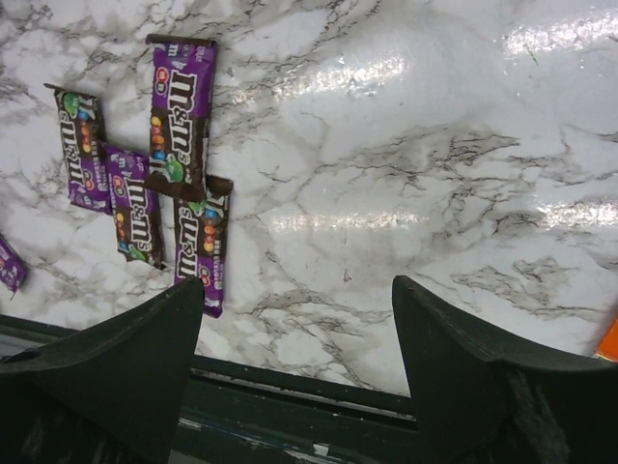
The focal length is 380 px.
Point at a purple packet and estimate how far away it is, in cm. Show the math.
Position in the image: (185, 60)
Opposite edges: (170, 195), (182, 37)
Span in the image = sqrt((182 - 170)**2 + (195 - 37)**2) = 158 px
Actual span ~ 12.6 cm
Distance = focal length * actual span / span in the image = 380 * 12.6 / 158 = 30.3 cm
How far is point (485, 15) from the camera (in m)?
0.213
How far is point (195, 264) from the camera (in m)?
0.350
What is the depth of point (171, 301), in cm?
11.4
